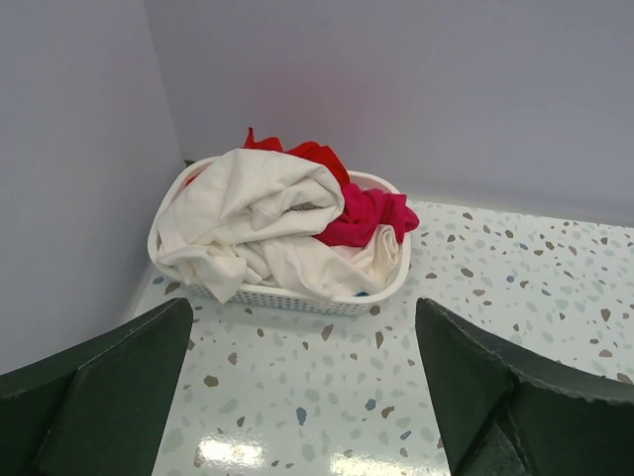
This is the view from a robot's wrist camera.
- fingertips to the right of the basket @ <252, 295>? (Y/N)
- Y
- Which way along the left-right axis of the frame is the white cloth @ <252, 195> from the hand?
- left
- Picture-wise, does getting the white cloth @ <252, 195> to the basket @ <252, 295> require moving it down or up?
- down
